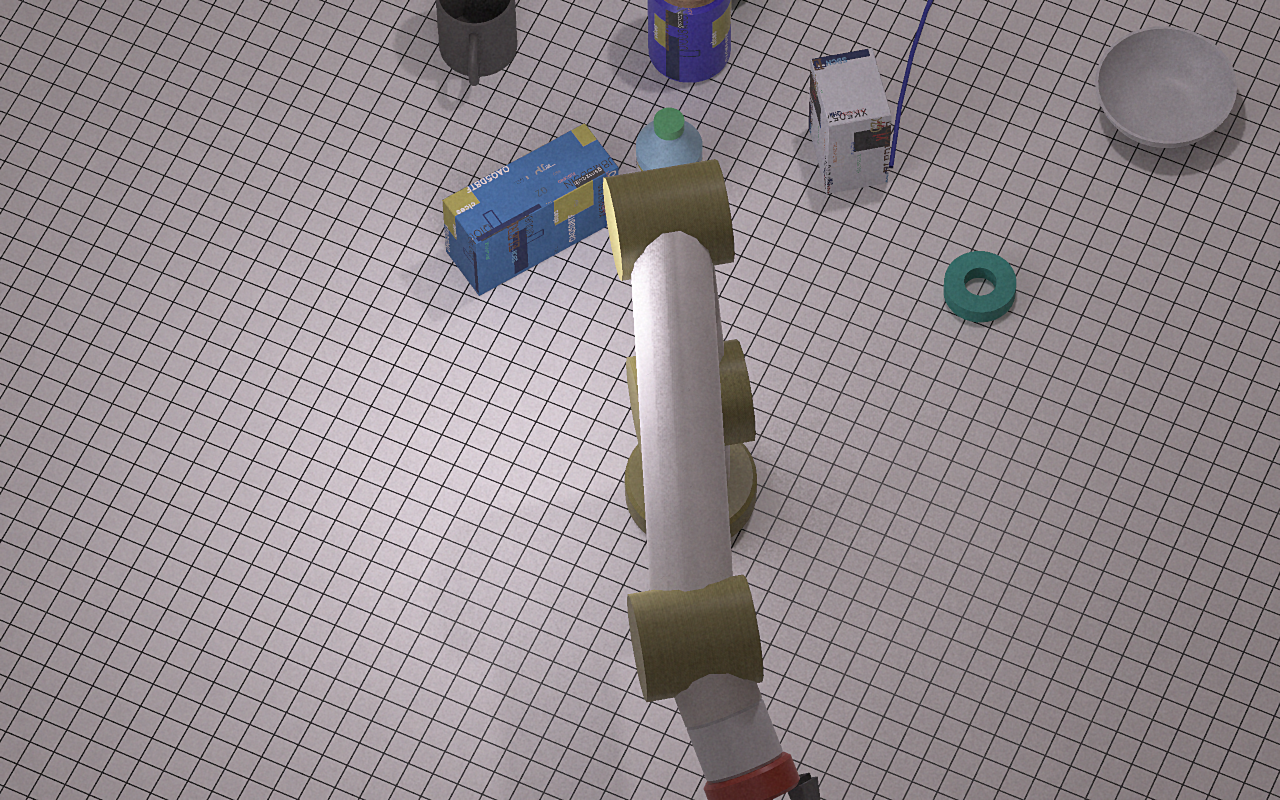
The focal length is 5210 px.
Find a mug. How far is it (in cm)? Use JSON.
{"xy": [477, 36], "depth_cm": 519.3}
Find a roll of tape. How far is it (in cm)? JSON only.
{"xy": [979, 303], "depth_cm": 509.6}
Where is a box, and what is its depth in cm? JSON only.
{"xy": [849, 120], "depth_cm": 508.2}
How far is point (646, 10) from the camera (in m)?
5.30
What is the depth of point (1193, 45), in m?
5.23
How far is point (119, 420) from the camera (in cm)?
506.0
